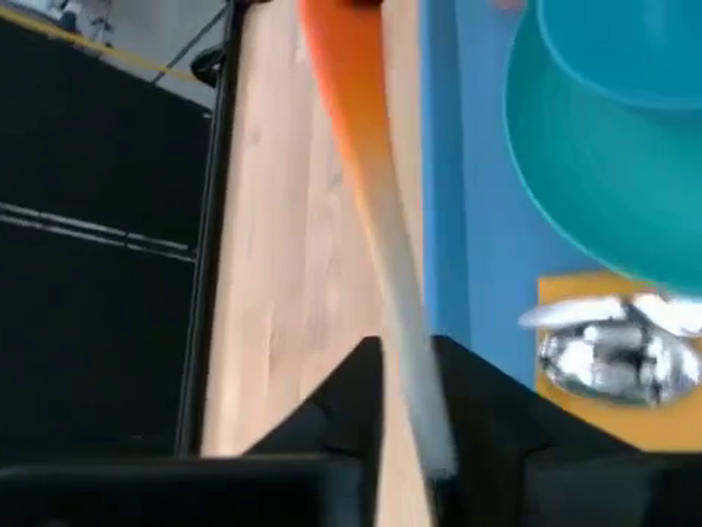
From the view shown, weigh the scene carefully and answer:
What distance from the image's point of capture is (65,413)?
6.160 feet

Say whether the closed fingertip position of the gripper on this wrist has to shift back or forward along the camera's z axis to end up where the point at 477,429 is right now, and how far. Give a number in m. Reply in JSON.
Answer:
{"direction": "back", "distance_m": 0.038}

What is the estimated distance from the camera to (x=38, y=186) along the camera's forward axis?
6.505ft

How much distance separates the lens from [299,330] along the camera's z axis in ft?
1.40

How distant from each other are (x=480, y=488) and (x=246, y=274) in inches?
18.05

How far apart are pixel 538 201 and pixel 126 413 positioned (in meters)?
2.19

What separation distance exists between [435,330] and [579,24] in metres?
0.17

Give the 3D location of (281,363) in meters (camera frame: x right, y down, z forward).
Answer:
(-0.064, 0.092, 0.433)

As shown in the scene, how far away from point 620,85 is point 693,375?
0.13m

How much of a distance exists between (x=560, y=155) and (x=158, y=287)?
2255 millimetres

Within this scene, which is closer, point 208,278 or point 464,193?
point 464,193

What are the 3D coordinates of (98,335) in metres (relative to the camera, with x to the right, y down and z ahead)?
(-1.079, 0.310, 2.022)

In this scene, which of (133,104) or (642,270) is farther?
(133,104)

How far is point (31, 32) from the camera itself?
209.0cm

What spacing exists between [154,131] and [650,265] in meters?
2.60

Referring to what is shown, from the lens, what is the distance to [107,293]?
6.836 ft

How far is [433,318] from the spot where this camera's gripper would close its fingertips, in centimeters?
18.4

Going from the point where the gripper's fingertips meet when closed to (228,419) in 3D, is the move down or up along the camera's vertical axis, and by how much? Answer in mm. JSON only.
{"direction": "down", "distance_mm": 138}

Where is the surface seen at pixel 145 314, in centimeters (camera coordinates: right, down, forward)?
(-94.5, 23.2, 217.9)

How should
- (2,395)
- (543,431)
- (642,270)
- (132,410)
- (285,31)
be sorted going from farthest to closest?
(132,410) → (2,395) → (285,31) → (642,270) → (543,431)

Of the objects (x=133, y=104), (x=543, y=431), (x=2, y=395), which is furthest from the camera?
(x=133, y=104)

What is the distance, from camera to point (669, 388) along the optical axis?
0.20 meters

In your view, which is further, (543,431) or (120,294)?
(120,294)

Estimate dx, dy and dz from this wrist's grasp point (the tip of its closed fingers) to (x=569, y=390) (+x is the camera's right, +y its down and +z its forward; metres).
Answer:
(0.096, 0.042, 0.121)

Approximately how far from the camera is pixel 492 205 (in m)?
0.30

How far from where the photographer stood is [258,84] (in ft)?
1.89

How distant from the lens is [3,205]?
6.165 feet
